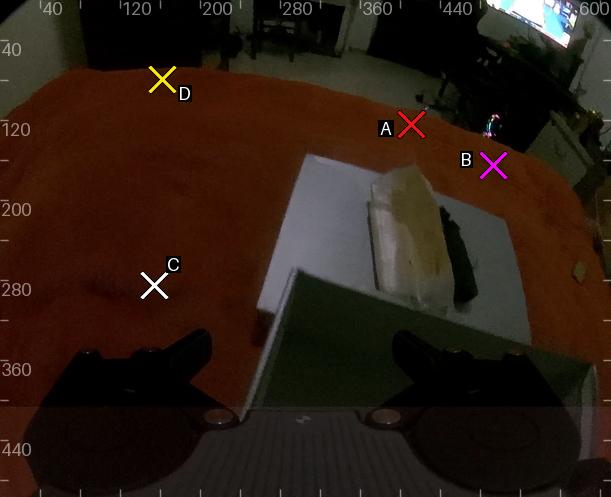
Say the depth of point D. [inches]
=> 20.9 inches.
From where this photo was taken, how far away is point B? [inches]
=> 20.9 inches.
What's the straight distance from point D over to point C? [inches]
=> 22.7 inches.
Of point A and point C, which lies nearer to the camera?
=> Point C.
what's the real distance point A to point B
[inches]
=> 8.7 inches.
